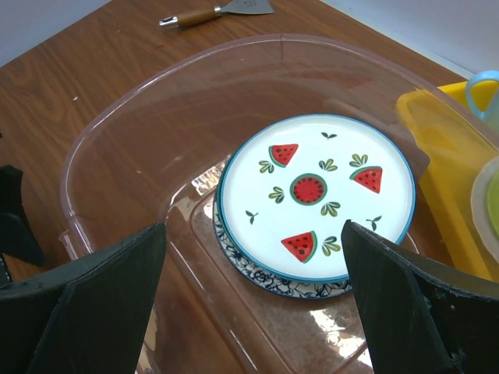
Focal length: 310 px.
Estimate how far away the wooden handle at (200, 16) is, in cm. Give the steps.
Physical size ≈ 8.1 cm
Opposite edges: (178, 20), (219, 14)
Apparent size = √((219 − 178)² + (20 − 14)²) = 41 px
Distance = focal length × physical size ÷ apparent size = 310 × 8.1 ÷ 41 = 61.2 cm
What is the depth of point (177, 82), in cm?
34.0
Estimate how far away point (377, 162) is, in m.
0.344
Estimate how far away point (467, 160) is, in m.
0.278
